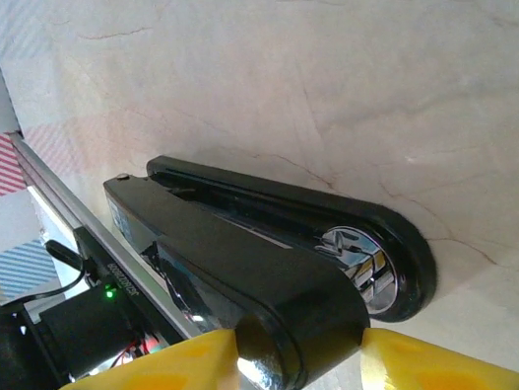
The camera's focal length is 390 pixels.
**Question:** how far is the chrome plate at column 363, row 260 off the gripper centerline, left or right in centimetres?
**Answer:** right: 1.8

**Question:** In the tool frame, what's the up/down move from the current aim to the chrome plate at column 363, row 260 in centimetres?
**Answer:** up: 0.9

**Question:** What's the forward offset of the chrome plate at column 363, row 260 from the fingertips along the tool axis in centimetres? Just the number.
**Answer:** 2.4

